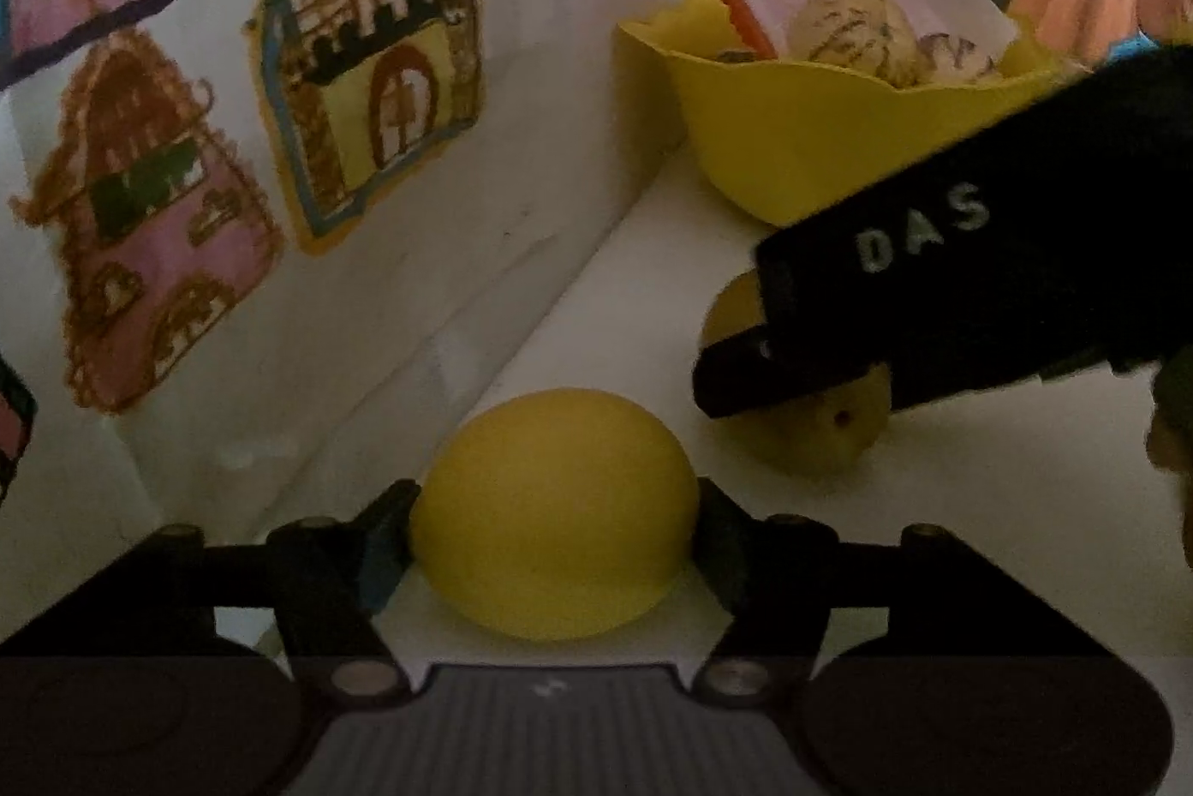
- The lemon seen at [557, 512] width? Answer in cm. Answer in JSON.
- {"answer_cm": 5.5}
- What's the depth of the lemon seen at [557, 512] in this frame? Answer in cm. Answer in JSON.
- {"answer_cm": 11.5}
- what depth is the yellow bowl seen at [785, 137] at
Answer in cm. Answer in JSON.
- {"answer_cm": 22.1}
